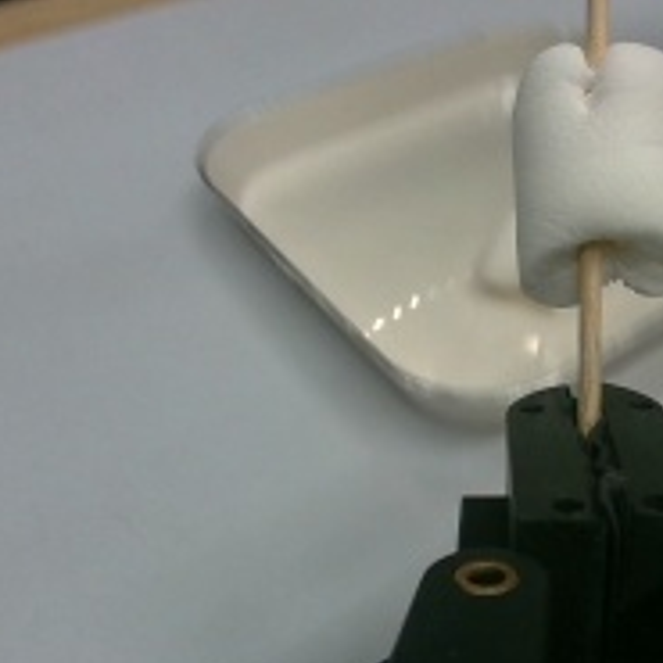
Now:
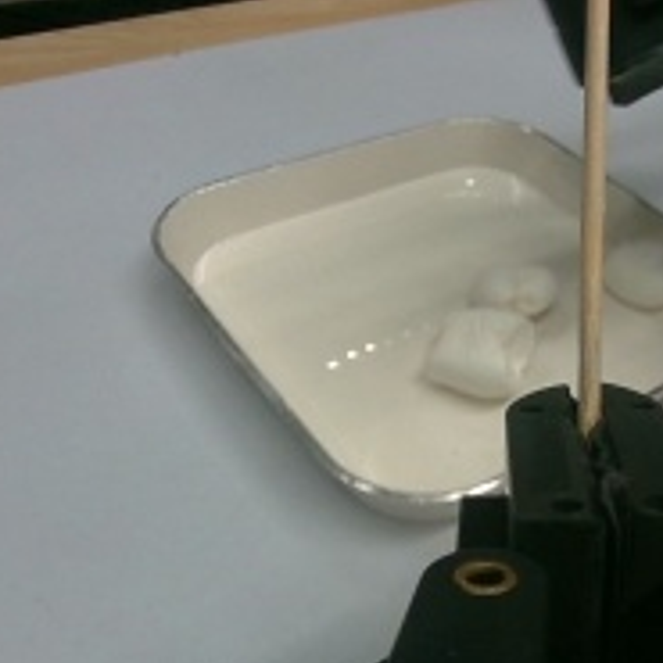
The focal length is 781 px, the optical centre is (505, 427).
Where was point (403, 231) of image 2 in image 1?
[447, 145]
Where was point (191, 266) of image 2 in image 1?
[240, 194]
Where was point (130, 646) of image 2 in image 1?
[215, 550]
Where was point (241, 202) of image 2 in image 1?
[285, 125]
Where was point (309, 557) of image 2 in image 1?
[380, 460]
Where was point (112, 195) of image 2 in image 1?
[157, 131]
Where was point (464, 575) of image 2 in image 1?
on the gripper
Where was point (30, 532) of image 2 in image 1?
[110, 449]
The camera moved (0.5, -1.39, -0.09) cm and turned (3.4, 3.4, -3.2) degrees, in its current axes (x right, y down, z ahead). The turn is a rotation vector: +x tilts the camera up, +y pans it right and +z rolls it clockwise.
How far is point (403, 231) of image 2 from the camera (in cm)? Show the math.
Same point in image 1: (447, 145)
Lens distortion: small
Corrected for the turn = (447, 145) rotated by (-3.4, -3.4, 3.2) degrees = (416, 191)
Parallax in y = 191 − 231 = -40 px
Pixels from centre = 191 − 427 = -236 px
Depth = (focal length × move down − pixels from centre × move ahead) ÷ parallax = (781 × (-1.39) − (-236) × (-0.09)) ÷ (-40) = (-1085.59 − 21.24) ÷ (-40) = -1106.83 ÷ (-40) = 27.7 cm
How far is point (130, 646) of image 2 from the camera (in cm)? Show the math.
Same point in image 1: (215, 550)
Lens distortion: small
Corrected for the turn = (215, 550) rotated by (-3.4, -3.4, 3.2) degrees = (149, 583)
Parallax in y = 583 − 646 = -63 px
Pixels from centre = 583 − 427 = 156 px
Depth = (focal length × move down − pixels from centre × move ahead) ÷ parallax = (781 × (-1.39) − 156 × (-0.09)) ÷ (-63) = (-1085.59 − (-14.04)) ÷ (-63) = -1071.55 ÷ (-63) = 17.0 cm
